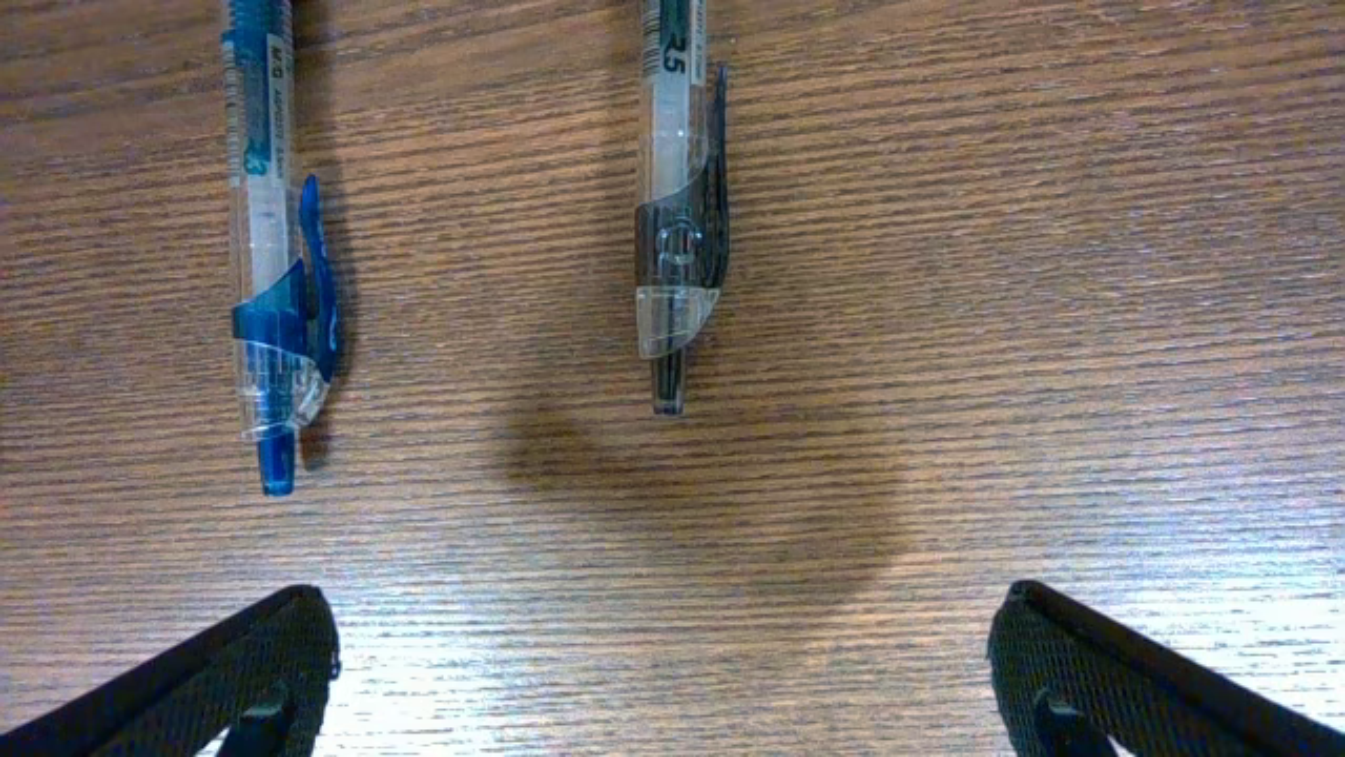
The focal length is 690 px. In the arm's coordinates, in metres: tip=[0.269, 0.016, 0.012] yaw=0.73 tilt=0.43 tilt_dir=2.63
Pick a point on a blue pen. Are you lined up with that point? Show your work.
Blue pen: at (286, 337)
Where the gripper would land: (690, 570)
Gap right in the image ~ -0.068 m
Gap up in the image ~ 0.039 m
Image right, in the arm's axes = (cos(yaw), sin(yaw)) = (cos(0.73), sin(0.73)) = (0.745, 0.667)
Image up, in the arm's axes = (-sin(yaw), cos(yaw)) = (-0.667, 0.745)
Move = gap right * image right + gap up * image up = -0.068 * (0.745, 0.667) + 0.039 * (-0.667, 0.745) = (-0.077, -0.016) m
Target = tip + move = (0.269, 0.016) + (-0.077, -0.016) = (0.192, 0.000) m
Length of the move = sqrt((-0.077)**2 + (-0.016)**2) = 0.079 m
Lined up (within 0.02 m)? 0.079 >= 0.02, so no
